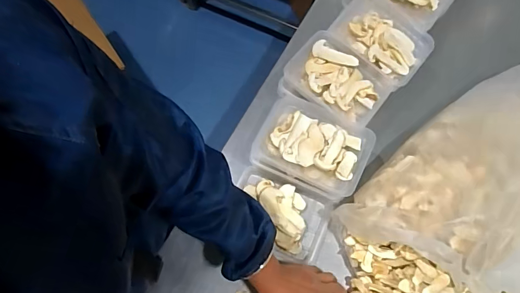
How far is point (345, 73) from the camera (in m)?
0.67
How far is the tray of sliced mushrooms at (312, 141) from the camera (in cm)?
65.9
